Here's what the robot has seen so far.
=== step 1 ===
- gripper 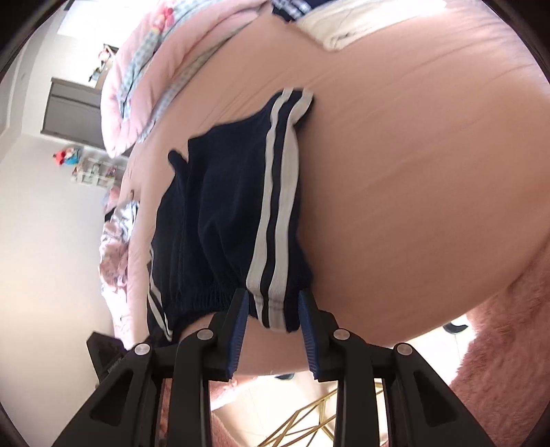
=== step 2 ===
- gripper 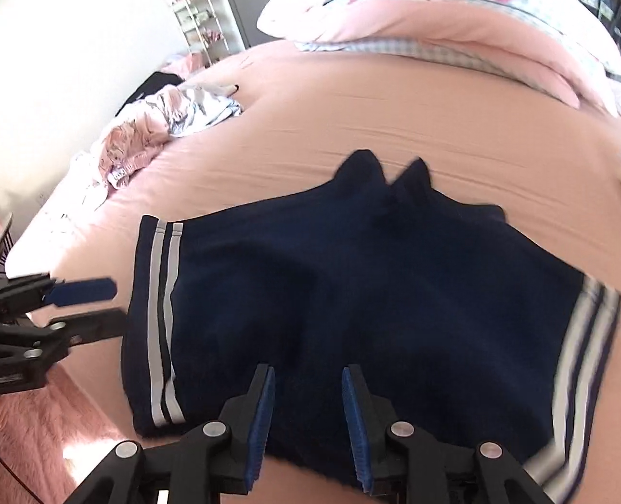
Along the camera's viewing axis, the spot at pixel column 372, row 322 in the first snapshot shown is 9cm out.
